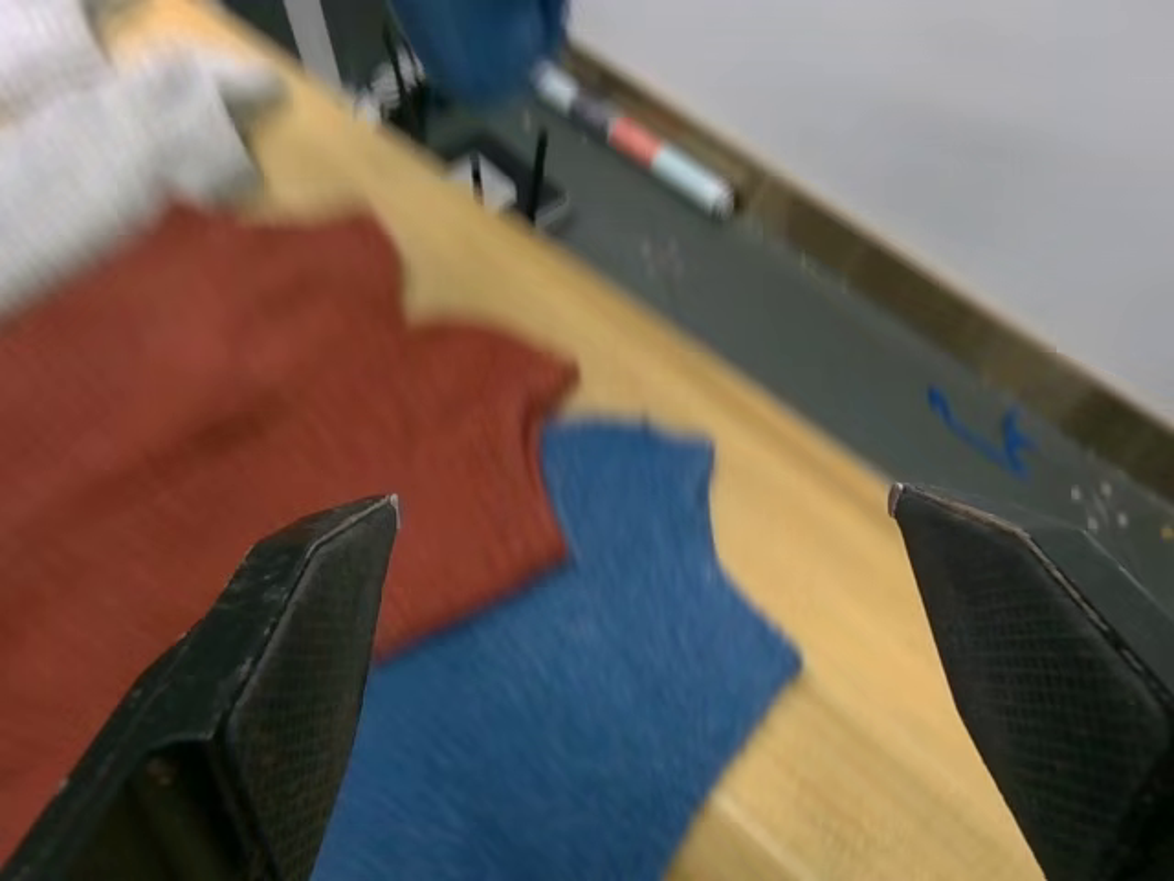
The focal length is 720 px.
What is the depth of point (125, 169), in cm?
25.4
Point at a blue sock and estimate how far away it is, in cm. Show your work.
Location: (549, 709)
Endpoints: (455, 625), (708, 791)
Apparent size = sqrt((708 - 455)^2 + (791 - 625)^2) = 303 px
Real size ≈ 7.4 cm
Distance = focal length * real size / apparent size = 720 * 7.4 / 303 = 17.6 cm
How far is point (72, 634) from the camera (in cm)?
17.7
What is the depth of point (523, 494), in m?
0.203
